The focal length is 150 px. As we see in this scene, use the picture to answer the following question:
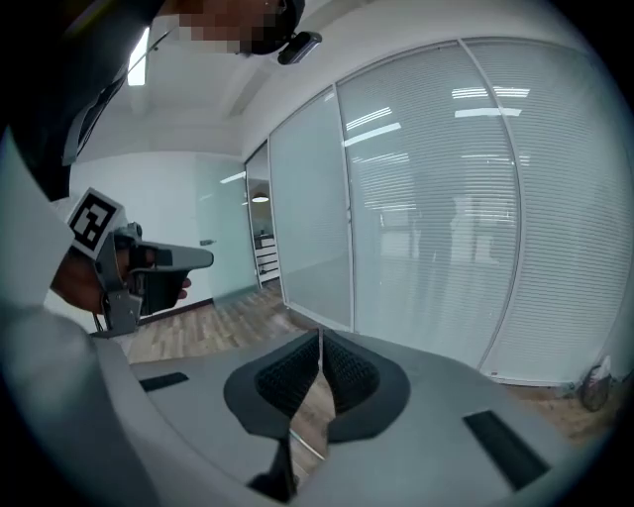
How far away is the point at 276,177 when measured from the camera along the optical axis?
156.0 centimetres

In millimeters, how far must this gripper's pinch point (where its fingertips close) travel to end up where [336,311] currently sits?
1340

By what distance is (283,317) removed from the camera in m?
1.665

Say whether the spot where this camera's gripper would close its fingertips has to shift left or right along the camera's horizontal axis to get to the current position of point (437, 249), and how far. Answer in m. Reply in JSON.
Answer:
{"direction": "right", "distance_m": 0.667}

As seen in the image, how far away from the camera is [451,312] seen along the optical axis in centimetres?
70.5

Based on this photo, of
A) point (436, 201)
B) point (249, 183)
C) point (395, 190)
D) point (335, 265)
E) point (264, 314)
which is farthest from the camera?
point (249, 183)

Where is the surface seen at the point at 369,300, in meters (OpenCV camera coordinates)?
(0.378, 0.348, 1.090)

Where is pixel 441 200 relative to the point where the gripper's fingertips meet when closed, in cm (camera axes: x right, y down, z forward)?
(66.0, -35.0, 54.8)

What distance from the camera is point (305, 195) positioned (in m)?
1.313

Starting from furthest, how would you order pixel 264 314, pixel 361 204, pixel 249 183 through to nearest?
1. pixel 249 183
2. pixel 264 314
3. pixel 361 204

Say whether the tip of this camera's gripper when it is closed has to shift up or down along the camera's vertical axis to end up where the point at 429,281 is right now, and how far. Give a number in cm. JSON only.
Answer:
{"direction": "down", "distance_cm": 10.7}

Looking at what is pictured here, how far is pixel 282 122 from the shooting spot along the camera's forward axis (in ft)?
4.350

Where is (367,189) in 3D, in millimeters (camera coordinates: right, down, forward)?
(311, -441, 932)

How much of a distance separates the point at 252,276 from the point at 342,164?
2257mm

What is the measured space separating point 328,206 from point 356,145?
505mm

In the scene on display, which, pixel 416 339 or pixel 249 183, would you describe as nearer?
pixel 416 339

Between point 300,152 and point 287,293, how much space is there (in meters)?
1.617

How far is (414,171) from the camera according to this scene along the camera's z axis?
2.337ft

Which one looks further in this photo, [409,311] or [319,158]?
[319,158]

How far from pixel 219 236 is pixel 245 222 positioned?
477 mm

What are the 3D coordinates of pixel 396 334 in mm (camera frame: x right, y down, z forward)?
(571, 594, 977)

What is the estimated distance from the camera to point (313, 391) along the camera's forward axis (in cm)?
76.6

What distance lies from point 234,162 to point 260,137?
27.26 inches

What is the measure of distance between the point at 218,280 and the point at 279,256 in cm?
116.6

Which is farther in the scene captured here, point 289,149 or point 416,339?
point 289,149

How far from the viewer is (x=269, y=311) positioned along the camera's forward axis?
5.887 ft

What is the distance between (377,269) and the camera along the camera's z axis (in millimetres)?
1002
